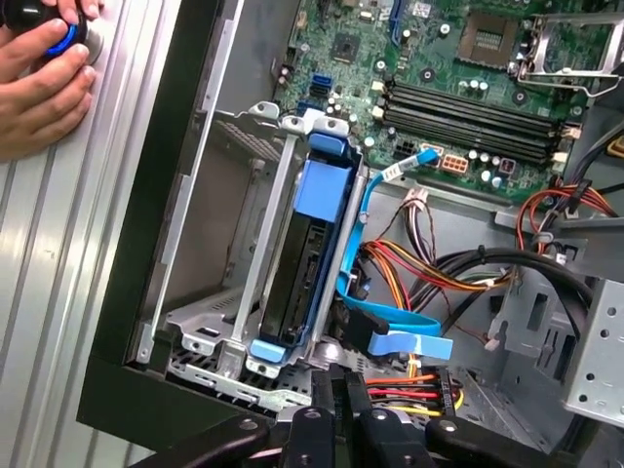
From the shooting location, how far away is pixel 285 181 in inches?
7.78

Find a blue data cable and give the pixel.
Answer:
[394, 331]

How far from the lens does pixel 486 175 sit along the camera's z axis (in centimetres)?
30.9

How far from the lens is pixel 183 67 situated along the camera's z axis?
18.2 centimetres

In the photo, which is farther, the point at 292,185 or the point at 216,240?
the point at 216,240

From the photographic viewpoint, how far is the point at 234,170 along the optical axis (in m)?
0.307

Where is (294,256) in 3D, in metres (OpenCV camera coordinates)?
(-0.009, 0.009, 0.197)

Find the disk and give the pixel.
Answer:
(295,283)

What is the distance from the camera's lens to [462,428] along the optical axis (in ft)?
0.345

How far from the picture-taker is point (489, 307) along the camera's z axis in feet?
1.093

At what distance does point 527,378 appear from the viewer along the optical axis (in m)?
0.279

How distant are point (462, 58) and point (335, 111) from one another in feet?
0.368

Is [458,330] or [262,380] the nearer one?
[262,380]

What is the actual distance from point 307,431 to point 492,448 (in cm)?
4.7

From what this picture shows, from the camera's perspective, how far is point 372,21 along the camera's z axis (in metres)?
0.328

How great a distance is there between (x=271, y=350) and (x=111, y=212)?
278mm

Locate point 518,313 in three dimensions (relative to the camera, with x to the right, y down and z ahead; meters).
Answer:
(0.148, 0.053, 0.274)

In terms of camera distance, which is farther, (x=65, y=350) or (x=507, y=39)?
(x=65, y=350)

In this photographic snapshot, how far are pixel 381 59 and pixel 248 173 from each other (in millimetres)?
150
